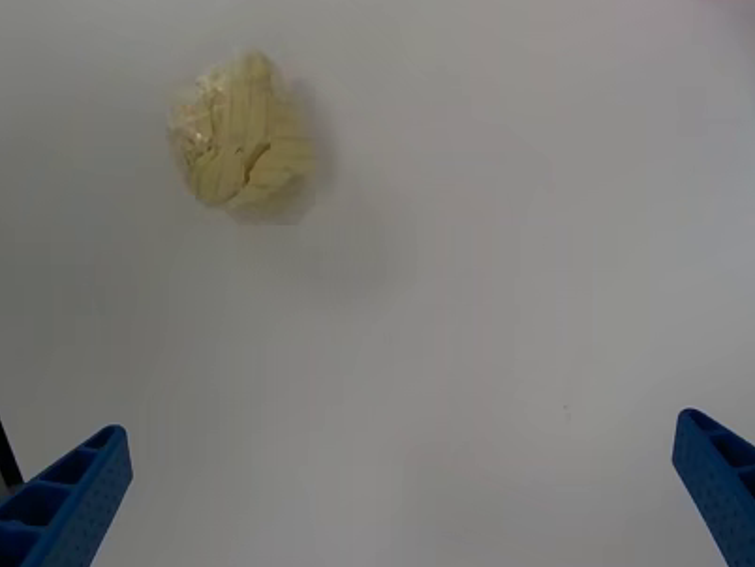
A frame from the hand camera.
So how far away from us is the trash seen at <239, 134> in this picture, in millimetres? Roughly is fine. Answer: Roughly 308 mm.
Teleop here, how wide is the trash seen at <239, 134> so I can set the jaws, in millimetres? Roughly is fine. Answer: Roughly 60 mm.
